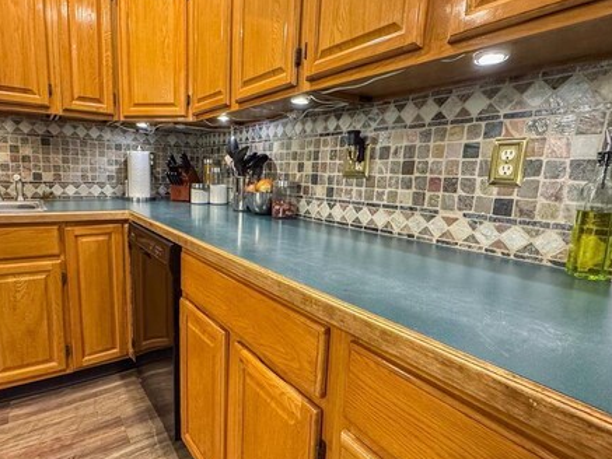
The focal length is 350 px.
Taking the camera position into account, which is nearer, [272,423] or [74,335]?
[272,423]

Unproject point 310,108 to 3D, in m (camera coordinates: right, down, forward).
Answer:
(0.00, -0.51, 1.52)

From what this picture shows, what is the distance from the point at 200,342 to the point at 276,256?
0.41 m

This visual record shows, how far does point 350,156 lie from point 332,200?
20cm

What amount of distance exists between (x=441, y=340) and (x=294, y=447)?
43cm

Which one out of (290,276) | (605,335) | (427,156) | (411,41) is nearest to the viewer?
(605,335)

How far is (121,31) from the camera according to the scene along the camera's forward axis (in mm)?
1768

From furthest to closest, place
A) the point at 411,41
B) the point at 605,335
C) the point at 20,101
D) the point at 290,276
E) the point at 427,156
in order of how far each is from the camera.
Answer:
the point at 20,101 → the point at 427,156 → the point at 411,41 → the point at 290,276 → the point at 605,335

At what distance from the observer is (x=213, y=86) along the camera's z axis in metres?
1.57

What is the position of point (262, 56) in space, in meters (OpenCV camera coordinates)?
(-0.17, -0.62, 1.27)

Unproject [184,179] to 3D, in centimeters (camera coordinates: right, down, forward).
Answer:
(-79, -32, 217)

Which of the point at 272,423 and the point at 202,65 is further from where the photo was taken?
the point at 202,65

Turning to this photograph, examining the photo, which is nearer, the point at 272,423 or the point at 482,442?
the point at 482,442

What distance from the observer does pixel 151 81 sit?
1.81 metres

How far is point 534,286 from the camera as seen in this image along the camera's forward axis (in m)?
0.78

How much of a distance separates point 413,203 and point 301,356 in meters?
0.73

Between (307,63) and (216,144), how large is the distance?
1.35 meters

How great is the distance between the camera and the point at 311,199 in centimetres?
158

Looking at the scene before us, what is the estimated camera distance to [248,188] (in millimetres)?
1694

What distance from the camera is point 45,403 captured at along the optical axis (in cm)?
149

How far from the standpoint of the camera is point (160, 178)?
2.30 meters

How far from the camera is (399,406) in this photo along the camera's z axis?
517 millimetres

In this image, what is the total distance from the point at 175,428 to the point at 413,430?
107 centimetres
